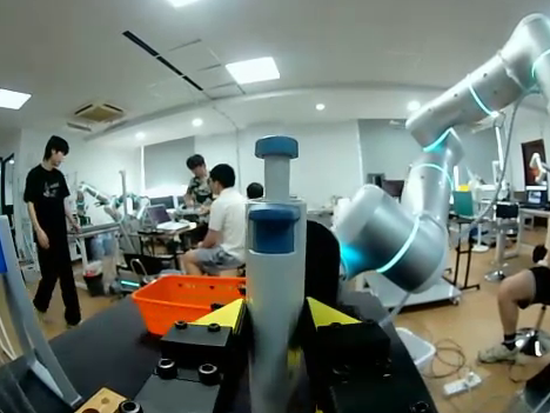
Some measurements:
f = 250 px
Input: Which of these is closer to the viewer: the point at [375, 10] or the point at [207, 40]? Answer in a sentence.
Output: Of the two, the point at [375, 10] and the point at [207, 40], the one nearest the camera is the point at [375, 10].
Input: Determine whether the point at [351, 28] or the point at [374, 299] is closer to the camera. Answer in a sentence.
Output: For the point at [351, 28] versus the point at [374, 299], closer to the camera is the point at [374, 299].
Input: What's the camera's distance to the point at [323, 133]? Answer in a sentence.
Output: Looking through the camera, the point at [323, 133] is about 5.15 m away.
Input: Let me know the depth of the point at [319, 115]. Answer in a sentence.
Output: Seen from the camera, the point at [319, 115] lies at a depth of 4.81 m.
